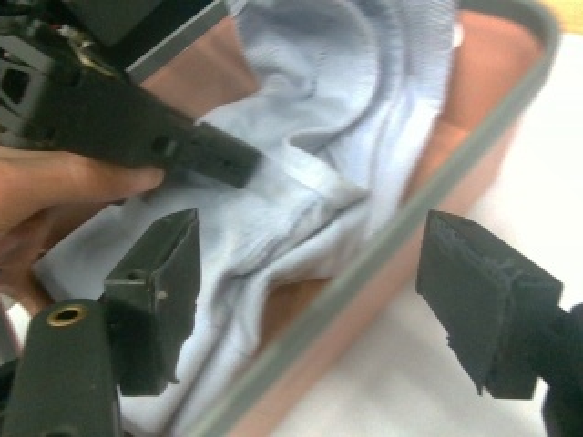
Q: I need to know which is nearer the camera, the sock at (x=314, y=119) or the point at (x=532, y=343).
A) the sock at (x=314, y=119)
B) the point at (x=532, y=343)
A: B
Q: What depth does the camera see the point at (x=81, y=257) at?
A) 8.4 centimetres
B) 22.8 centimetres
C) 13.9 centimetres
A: B
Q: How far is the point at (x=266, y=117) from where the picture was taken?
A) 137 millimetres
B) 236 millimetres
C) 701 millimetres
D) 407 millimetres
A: B
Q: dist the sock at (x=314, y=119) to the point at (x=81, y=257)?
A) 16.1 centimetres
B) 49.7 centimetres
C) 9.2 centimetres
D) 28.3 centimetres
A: A
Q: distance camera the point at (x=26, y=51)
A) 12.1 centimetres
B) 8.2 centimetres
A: A
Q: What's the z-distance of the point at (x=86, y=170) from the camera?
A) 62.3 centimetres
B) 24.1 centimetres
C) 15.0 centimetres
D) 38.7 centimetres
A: C
